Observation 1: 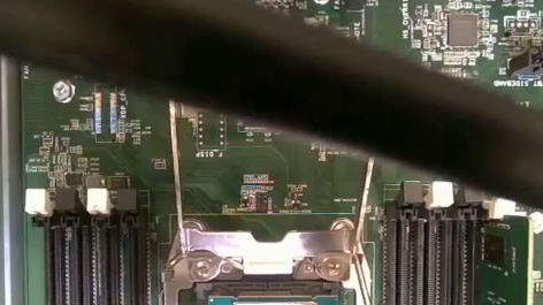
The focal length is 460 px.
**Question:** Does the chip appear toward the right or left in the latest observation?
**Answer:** right

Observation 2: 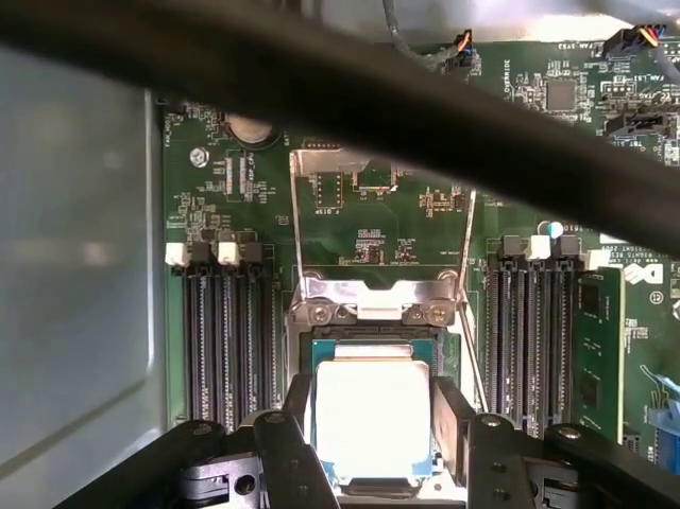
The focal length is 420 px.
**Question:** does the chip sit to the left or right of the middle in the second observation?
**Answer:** right

